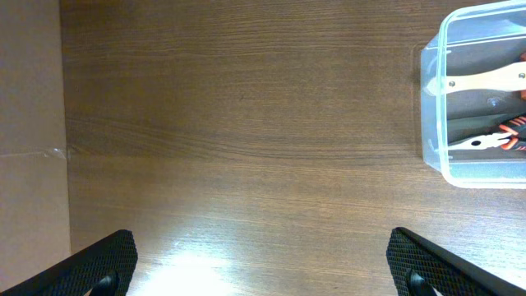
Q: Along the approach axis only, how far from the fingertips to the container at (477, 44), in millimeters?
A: Something like 304mm.
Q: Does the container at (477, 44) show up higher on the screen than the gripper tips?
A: Yes.
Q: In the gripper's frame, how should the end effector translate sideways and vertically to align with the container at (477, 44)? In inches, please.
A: Go 11.1in right and 1.7in up.
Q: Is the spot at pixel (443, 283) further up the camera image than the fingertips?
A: No.
